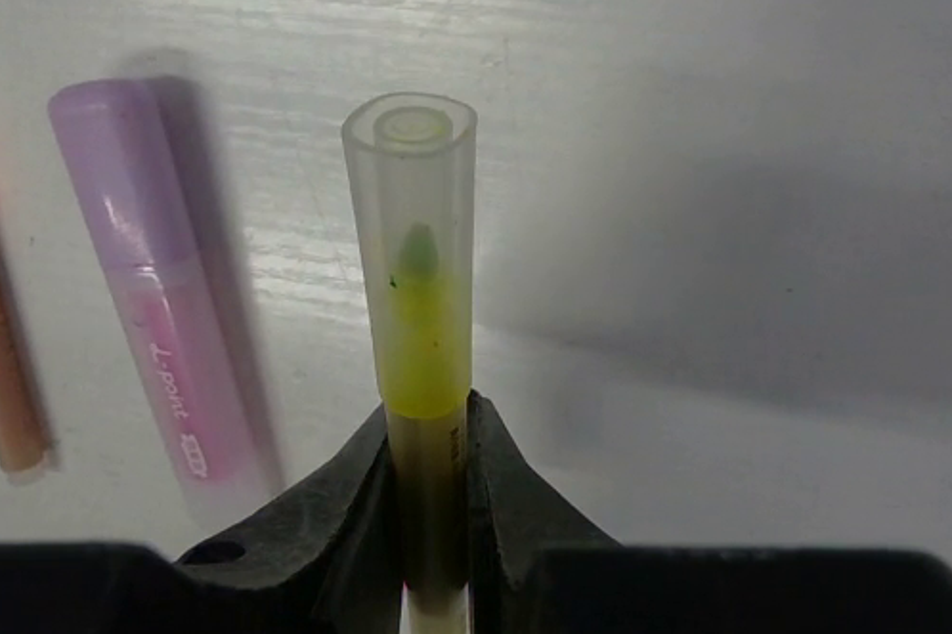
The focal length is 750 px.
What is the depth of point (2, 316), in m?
0.20
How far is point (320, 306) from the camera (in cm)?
18.1
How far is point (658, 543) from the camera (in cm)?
19.1
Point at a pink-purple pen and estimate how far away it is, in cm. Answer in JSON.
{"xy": [108, 119], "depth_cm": 15.7}
